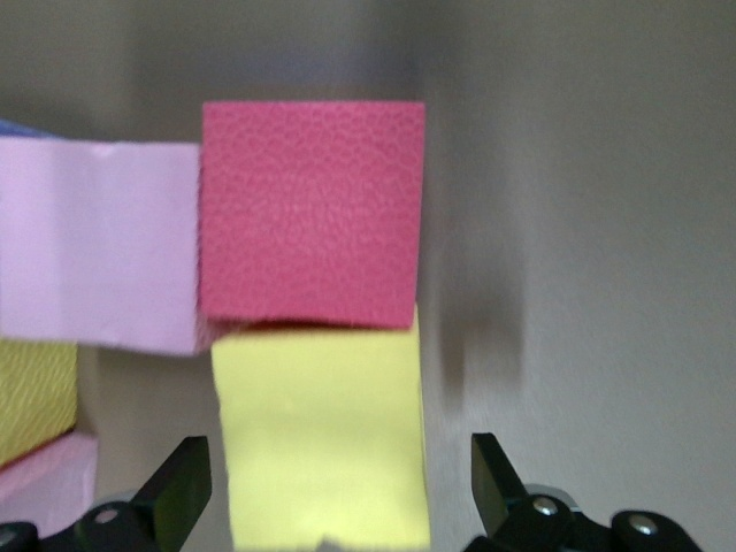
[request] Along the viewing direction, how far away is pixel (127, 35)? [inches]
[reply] 7.0 inches
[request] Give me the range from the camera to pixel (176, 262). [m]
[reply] 0.112 metres
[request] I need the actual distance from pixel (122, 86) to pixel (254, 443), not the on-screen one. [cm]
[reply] 15.3 centimetres
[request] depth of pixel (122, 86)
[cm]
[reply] 18.0 centimetres
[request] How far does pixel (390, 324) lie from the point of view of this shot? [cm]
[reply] 11.5 centimetres
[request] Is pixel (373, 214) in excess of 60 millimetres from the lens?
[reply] yes
